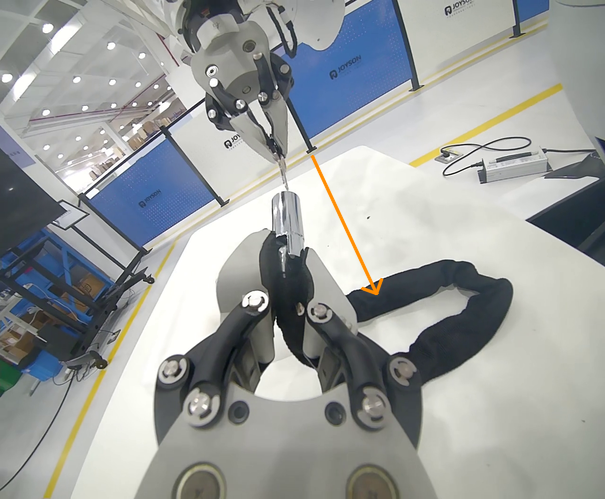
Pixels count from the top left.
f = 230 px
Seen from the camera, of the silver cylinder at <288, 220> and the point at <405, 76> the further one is the point at <405, 76>.
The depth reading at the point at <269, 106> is 19 cm.
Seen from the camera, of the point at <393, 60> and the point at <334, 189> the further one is the point at <393, 60>.
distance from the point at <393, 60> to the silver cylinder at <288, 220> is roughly 341 cm
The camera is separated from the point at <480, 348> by 17 cm.
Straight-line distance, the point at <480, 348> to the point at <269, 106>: 26 cm.
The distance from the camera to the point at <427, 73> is 261 cm.
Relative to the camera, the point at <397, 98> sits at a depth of 264 cm.
